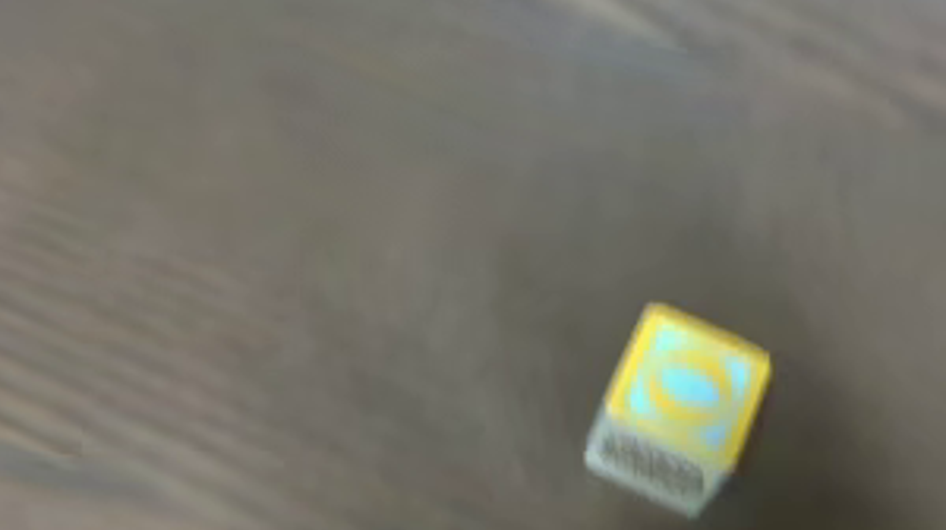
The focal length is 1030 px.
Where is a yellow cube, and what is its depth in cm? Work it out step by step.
Pixel: (663, 446)
Edge pixels: (642, 494), (714, 329)
Apparent size = √((714 - 642)² + (494 - 329)²) = 180 px
Physical size ≈ 4.1 cm
Distance = focal length · physical size / apparent size = 1030 · 4.1 / 180 = 23.5 cm
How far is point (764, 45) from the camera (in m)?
0.305
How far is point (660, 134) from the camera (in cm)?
28.7
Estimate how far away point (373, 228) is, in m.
0.266
